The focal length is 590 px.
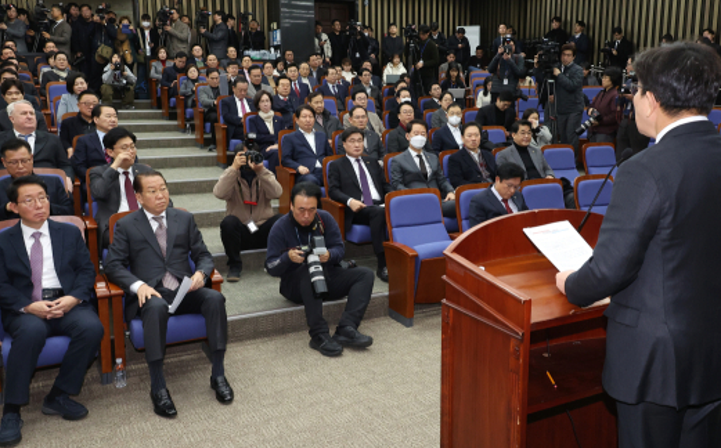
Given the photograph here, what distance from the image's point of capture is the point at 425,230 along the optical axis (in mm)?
3892

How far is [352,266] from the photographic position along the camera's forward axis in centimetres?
360

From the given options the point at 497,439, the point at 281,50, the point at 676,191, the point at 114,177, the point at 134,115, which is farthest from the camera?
the point at 281,50

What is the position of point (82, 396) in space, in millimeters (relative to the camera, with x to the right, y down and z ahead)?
(-1325, 821, 2817)

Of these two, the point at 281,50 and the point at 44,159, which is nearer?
the point at 44,159

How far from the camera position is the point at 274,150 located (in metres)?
5.32

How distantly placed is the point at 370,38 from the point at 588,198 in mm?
6986

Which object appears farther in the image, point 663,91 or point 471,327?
point 471,327

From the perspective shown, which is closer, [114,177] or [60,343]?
[60,343]

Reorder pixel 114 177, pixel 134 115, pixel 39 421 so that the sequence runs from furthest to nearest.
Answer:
pixel 134 115 → pixel 114 177 → pixel 39 421

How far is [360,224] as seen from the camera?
172 inches

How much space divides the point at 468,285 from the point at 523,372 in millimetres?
260

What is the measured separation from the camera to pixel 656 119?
130 centimetres

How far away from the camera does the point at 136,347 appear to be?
110 inches

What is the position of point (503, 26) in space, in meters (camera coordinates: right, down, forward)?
(2.09, -2.89, 8.71)

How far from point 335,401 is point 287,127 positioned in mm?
3783

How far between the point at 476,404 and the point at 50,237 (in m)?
2.19

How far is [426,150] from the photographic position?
5.45 metres

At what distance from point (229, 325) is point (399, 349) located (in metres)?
0.97

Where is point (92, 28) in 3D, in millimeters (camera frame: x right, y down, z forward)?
(-3861, -2815, 8493)

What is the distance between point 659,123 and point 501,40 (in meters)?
6.98

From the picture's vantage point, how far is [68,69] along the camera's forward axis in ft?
23.4

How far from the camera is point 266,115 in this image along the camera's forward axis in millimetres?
5861
